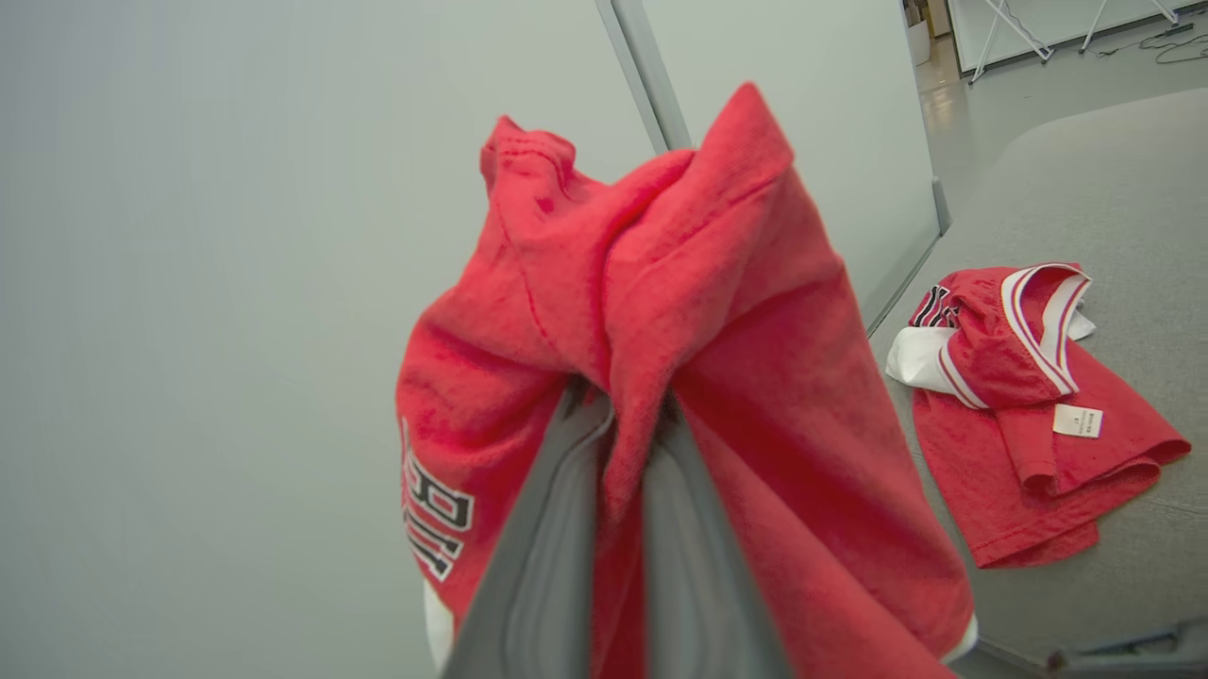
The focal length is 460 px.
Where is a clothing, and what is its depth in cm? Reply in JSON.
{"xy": [1030, 479], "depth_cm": 34.8}
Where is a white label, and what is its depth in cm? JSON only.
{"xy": [1076, 421], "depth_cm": 36.3}
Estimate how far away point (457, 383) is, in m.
0.097
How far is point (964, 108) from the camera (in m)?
2.887
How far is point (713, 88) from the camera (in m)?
0.738
